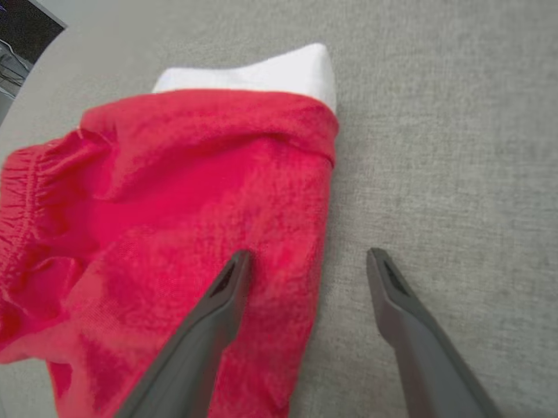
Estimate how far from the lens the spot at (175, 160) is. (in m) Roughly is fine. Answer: 0.12 metres.
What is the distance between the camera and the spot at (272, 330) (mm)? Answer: 103 millimetres.
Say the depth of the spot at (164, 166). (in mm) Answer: 122 millimetres.
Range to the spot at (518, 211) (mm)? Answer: 84 millimetres.
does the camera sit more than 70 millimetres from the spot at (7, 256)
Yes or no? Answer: Yes.
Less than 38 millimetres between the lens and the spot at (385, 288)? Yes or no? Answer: No.
